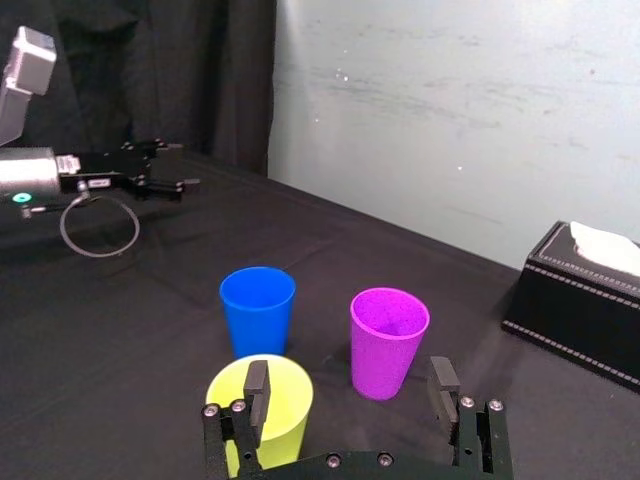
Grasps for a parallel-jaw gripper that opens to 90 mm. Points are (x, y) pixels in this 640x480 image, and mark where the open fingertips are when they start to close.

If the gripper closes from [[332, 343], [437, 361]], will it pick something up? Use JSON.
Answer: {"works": true}

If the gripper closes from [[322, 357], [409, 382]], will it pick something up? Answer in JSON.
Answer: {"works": false, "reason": "slips"}

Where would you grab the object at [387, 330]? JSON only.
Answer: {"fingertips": [[335, 328], [435, 350]]}

